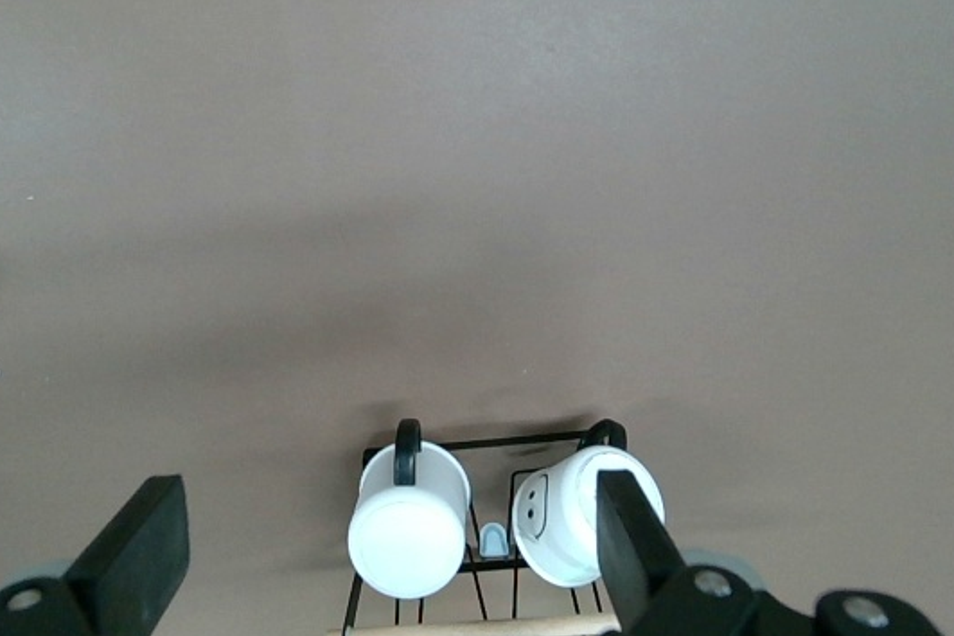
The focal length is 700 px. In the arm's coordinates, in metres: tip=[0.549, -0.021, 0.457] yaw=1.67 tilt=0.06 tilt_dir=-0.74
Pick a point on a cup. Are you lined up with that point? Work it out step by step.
Cup: pixel (408, 523)
Spot straight below the gripper: (443, 218)
Error right in the picture ≈ -0.024 m
Error up in the picture ≈ -0.203 m
Picture right, in the arm's axes = (cos(yaw), sin(yaw)) = (cos(1.67), sin(1.67)) = (-0.099, 0.995)
Picture up, in the arm's axes = (-sin(yaw), cos(yaw)) = (-0.995, -0.099)
Move = error right · picture right + error up · picture up = -0.024 · (-0.099, 0.995) + (-0.203) · (-0.995, -0.099) = (0.204, -0.004) m
New position = tip + move = (0.549, -0.021) + (0.204, -0.004) = (0.753, -0.025) m
Length of the move = √(0.204² + (-0.004)²) = 0.204 m
Lined up (within 0.02 m)? 0.204 ≥ 0.02, so no
